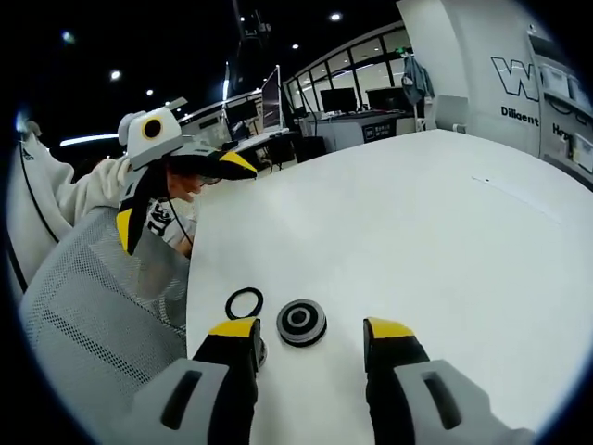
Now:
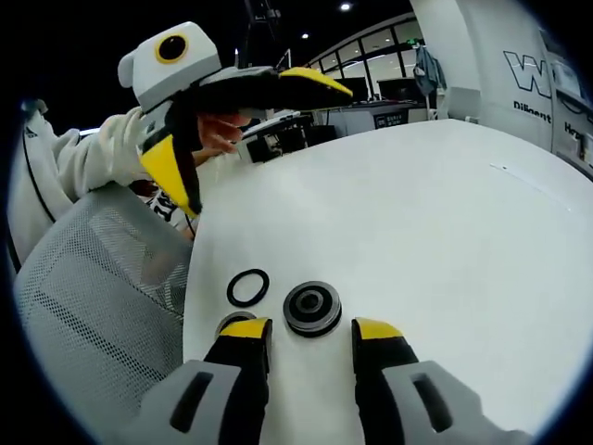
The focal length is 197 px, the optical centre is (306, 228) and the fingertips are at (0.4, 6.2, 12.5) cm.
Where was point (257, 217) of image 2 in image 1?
[249, 236]
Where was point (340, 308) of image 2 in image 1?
[325, 322]
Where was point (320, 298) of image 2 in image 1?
[307, 314]
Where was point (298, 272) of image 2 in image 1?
[289, 289]
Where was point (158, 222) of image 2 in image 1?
[152, 238]
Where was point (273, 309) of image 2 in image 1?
[268, 323]
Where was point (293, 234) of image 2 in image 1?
[283, 253]
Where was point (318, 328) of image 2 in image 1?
[306, 340]
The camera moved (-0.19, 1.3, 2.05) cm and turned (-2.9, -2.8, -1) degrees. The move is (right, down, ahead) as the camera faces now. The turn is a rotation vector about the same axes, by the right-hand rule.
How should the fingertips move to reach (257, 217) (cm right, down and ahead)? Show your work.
Same point in image 1: (249, 236)
Lens distortion: small
Corrected for the turn = (249, 236) rotated by (2.9, 2.8, 1) degrees = (259, 225)
Parallax in y = 225 - 217 = 8 px, too small to triangulate
Estimated depth ~ 29.6 cm
Right of the camera ~ -7.6 cm
Down from the camera ~ -1.7 cm
From the fingertips = (right, down, depth) - fingertips = (-7.6, -1.7, 29.6) - (0.4, 6.2, 12.5) = (-8.0, -7.9, 17.1) cm
Would the fingertips close on that exact spot? no
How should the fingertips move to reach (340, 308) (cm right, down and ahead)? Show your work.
Same point in image 1: (325, 322)
Lens distortion: small
Corrected for the turn = (325, 322) rotated by (2.9, 2.8, 1) degrees = (333, 311)
Parallax in x = 333 - 340 = -7 px, too small to triangulate
Estimated depth ~ 13.2 cm
Right of the camera ~ 2.4 cm
Down from the camera ~ 5.7 cm
From the fingertips = (right, down, depth) - fingertips = (2.4, 5.7, 13.2) - (0.4, 6.2, 12.5) = (2.0, -0.5, 0.7) cm
Would the fingertips close on that exact spot? maybe
